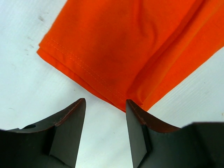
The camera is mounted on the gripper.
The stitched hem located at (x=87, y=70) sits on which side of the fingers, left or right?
left

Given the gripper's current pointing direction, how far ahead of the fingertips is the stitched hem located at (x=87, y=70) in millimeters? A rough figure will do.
52 mm

